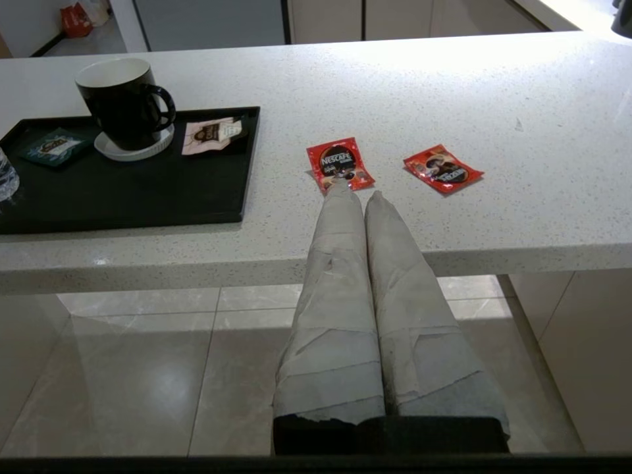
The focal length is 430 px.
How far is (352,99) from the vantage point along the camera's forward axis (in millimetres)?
668

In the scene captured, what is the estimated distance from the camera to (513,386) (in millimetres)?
1201

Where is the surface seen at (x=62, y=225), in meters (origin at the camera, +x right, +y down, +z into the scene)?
(-0.271, -0.012, 0.463)

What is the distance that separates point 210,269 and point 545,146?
448mm

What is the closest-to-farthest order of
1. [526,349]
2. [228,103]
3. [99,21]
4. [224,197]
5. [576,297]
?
[224,197], [228,103], [576,297], [526,349], [99,21]

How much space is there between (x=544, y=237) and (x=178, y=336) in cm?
121.1

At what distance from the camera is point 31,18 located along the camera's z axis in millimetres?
3329

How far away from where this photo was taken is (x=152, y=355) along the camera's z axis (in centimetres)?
133.7

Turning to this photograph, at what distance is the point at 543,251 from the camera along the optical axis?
0.42 m

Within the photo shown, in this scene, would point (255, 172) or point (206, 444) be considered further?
point (206, 444)

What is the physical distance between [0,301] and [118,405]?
426 millimetres

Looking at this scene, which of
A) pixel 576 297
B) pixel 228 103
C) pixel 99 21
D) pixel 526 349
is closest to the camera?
pixel 228 103

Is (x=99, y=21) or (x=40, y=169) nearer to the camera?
(x=40, y=169)

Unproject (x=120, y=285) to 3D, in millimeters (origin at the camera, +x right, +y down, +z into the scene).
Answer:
(-203, 50, 448)

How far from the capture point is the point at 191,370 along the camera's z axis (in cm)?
129.5

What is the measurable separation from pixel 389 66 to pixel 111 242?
54.9cm

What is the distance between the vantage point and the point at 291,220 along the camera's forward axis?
467 mm

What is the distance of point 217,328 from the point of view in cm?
139.0

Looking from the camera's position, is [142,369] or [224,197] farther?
[142,369]

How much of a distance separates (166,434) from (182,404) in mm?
85

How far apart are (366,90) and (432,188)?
10.68 inches

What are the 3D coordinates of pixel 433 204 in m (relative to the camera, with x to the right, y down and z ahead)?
(0.133, -0.037, 0.474)

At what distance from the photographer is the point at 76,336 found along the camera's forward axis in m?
1.41
